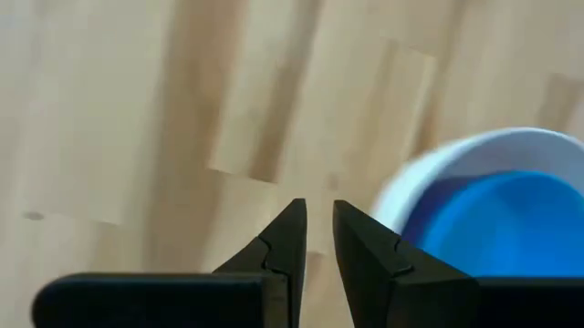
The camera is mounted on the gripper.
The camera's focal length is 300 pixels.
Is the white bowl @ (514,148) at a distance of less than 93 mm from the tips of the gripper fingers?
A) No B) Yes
A
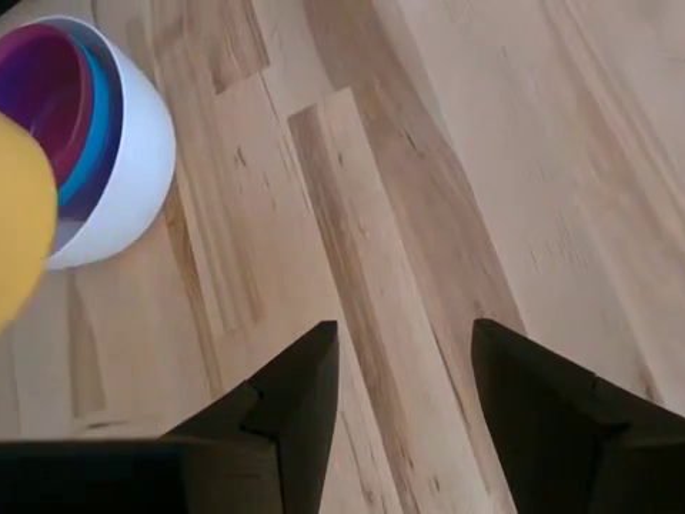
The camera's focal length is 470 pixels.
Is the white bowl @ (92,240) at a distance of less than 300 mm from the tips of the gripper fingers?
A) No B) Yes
B
